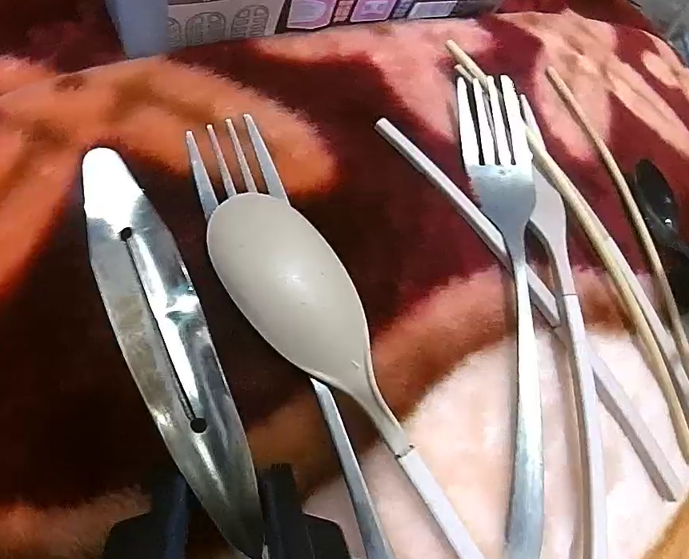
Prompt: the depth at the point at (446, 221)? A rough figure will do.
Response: Roughly 0.16 m.

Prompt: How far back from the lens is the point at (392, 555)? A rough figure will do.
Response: I'd say 0.12 m.

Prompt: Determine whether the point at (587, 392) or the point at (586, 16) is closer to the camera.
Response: The point at (587, 392) is closer to the camera.

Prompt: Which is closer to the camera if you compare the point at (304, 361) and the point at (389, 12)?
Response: Closer: the point at (304, 361)

